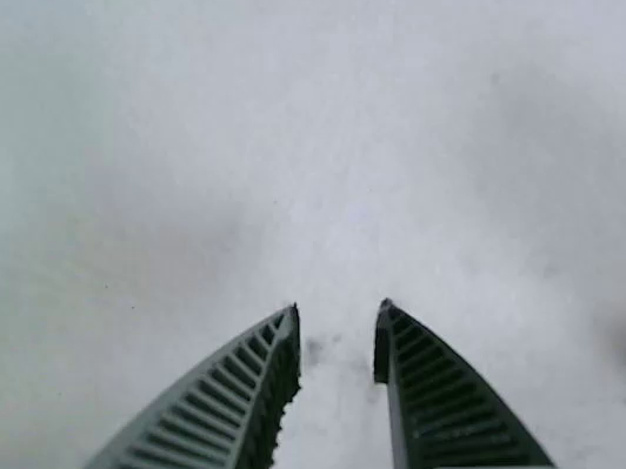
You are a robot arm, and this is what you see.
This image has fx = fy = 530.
From the viewpoint of this photo, the spot at x=327, y=394 is 20.0 centimetres away.
From the viewpoint of this photo, the spot at x=227, y=461 is 8.4 centimetres away.
From the viewpoint of this photo, the spot at x=473, y=421 is 9.2 centimetres away.
From the viewpoint of this photo, the spot at x=212, y=240 is 21.8 centimetres away.
From the viewpoint of this photo, the spot at x=290, y=183 is 22.3 centimetres away.
From the viewpoint of this photo, the spot at x=64, y=59 is 24.4 centimetres away.
The spot at x=18, y=199 appears at a camera distance of 22.5 centimetres.
